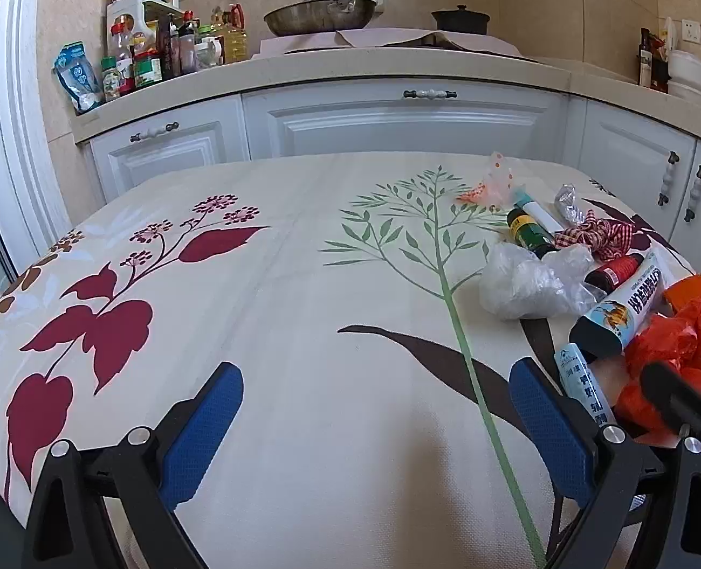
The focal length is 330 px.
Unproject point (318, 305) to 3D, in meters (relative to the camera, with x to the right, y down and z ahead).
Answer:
(-0.019, 0.012, 0.198)

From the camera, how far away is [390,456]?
11.9 cm

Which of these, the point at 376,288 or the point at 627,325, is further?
the point at 376,288

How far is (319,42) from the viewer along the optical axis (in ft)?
2.064

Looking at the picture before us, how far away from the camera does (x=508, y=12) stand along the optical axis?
830 millimetres

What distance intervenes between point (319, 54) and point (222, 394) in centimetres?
63.7

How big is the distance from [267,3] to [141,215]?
1000 mm

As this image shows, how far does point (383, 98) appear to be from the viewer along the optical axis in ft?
1.979

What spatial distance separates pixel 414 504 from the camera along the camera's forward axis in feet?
0.331

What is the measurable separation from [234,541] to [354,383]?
9.1cm

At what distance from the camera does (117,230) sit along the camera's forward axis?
1.094 feet

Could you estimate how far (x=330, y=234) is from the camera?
26.7 centimetres

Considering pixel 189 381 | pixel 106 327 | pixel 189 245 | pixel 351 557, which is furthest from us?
pixel 189 245

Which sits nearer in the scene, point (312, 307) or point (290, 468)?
point (290, 468)

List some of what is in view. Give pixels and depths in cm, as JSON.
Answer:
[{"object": "flowered tablecloth", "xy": [290, 289], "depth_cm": 21.2}, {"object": "pan", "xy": [322, 14], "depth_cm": 61.5}]

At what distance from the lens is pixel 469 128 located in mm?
663

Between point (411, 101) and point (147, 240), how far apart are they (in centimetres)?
57.4

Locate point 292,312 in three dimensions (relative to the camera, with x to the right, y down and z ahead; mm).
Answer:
(-34, 16, 194)
